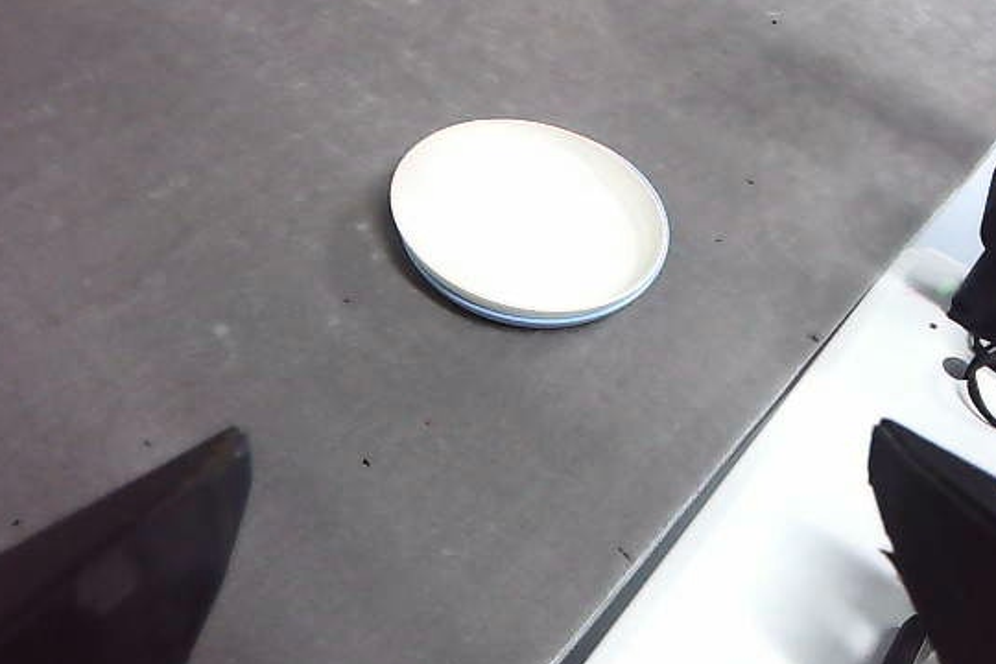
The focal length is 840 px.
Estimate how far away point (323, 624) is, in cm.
43.2
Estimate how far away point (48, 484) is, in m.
0.461
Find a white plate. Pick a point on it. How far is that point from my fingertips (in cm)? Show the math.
Where the fingertips would meet: at (570, 447), depth ≈ 12.3 cm
White plate: at (532, 218), depth ≈ 63.3 cm
Ahead = object depth − fingertip depth = 63.3 − 12.3 = 51.0 cm
Right of the fingertips ≈ -2.5 cm
Down from the fingertips ≈ -5.1 cm
Distance = √(ahead² + right² + down²) = √(51.0² + (-2.5)² + (-5.1)²) = 51.3 cm
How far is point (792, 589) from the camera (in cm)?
48.3
